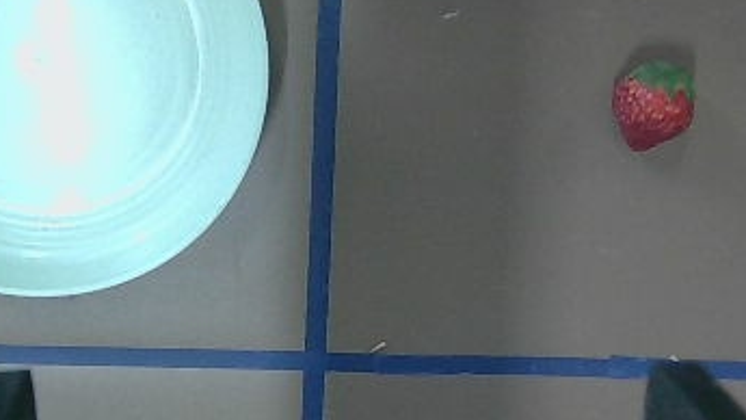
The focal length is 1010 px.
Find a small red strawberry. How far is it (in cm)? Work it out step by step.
Position in the image: (654, 96)
Edge pixels: (617, 118), (691, 87)
Apparent span = √((691 − 617)² + (118 − 87)²) = 80 px
True span ≈ 3.1 cm
Depth = focal length × true span / apparent span = 1010 × 3.1 / 80 = 39.1 cm
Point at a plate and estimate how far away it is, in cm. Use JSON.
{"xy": [24, 46], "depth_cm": 42.7}
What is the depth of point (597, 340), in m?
0.470
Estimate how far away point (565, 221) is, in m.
0.453
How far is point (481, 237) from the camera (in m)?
0.456
